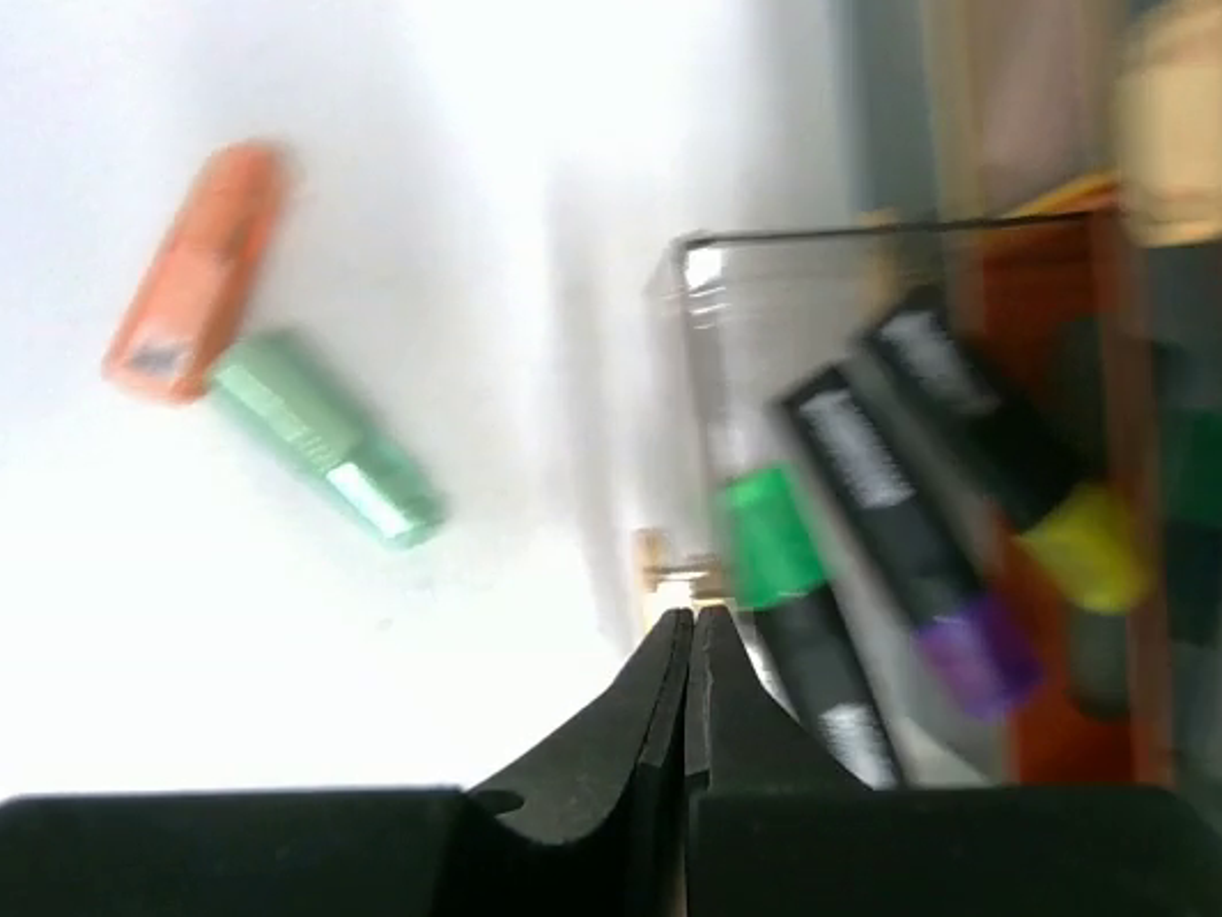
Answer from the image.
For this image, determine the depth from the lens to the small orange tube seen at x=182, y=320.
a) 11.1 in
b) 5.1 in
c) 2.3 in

a)

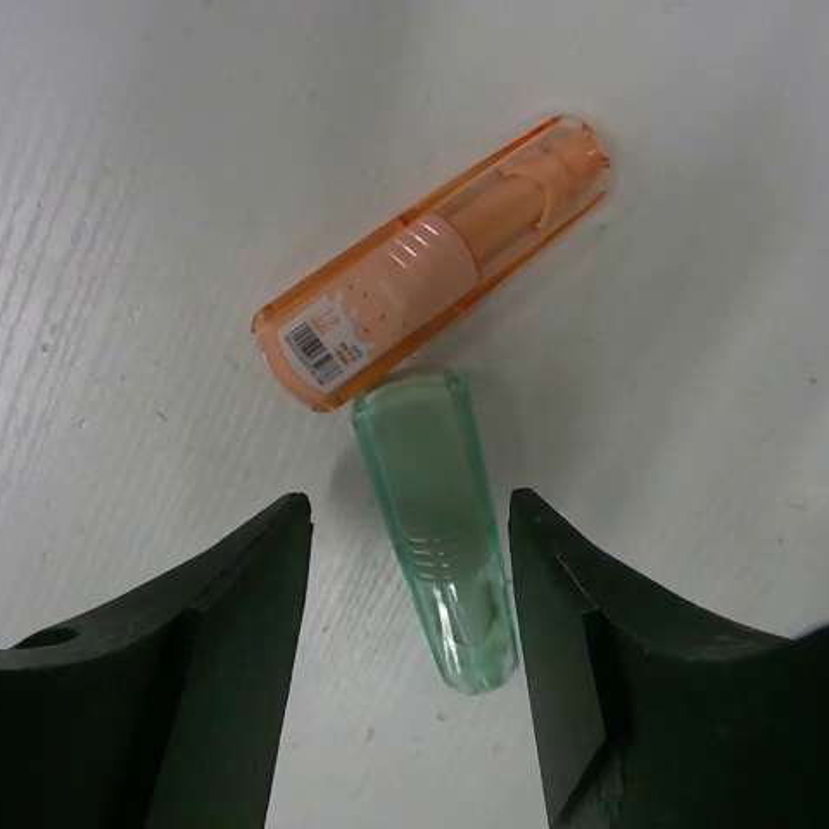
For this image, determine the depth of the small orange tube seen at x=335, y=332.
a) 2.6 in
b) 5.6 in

b)

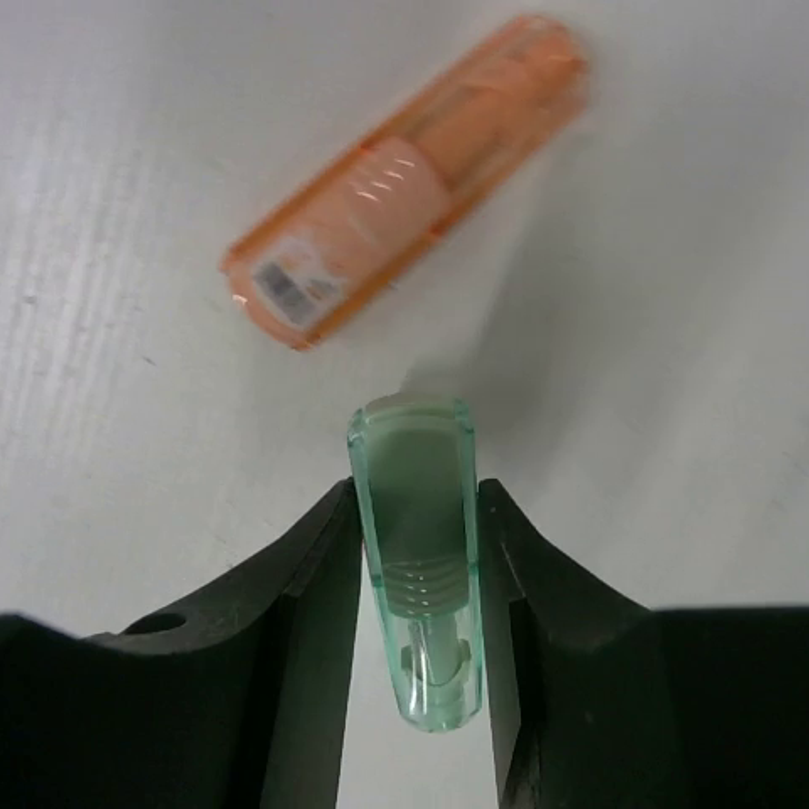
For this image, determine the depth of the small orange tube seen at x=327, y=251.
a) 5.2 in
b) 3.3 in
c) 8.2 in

a)

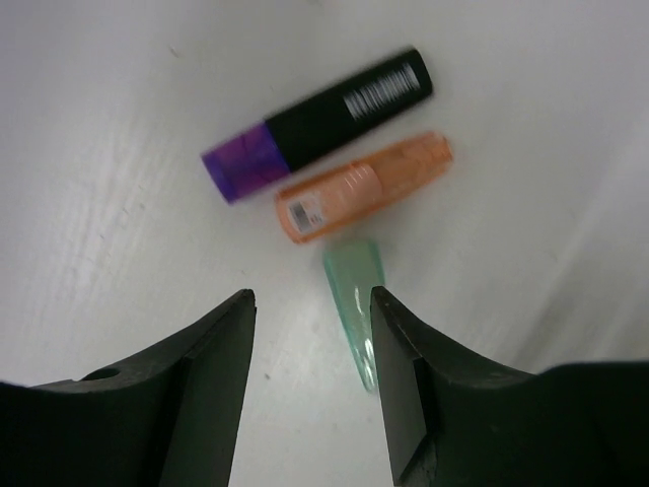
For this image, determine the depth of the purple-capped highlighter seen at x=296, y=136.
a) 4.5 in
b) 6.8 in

b)

